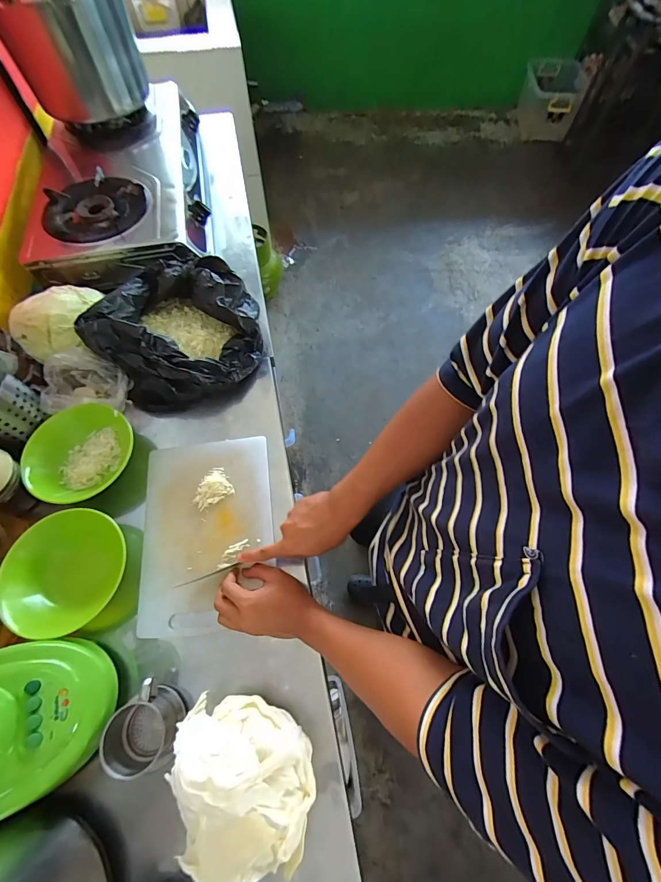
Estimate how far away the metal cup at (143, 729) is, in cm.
46.6
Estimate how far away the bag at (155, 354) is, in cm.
68.6
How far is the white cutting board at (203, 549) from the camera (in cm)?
58.1
